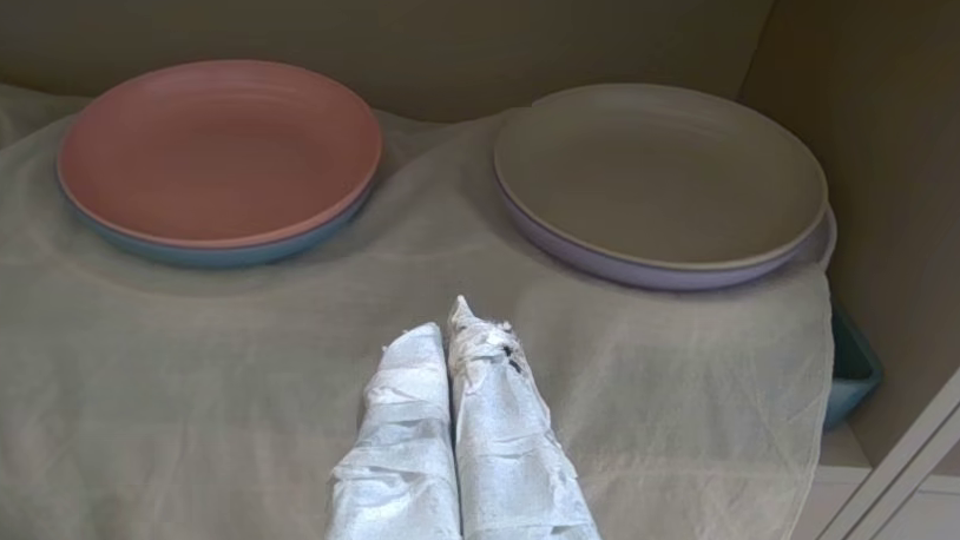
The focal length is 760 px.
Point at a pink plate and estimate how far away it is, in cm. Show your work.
Pixel: (221, 152)
Edges: (59, 153), (380, 153)
Size in pixels = 380 - 59 = 321 px
Physical size ≈ 19.3 cm
Depth = focal length * physical size / size in pixels = 760 * 19.3 / 321 = 45.7 cm
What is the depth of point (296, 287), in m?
0.417
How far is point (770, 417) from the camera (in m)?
0.428
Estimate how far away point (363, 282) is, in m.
0.426
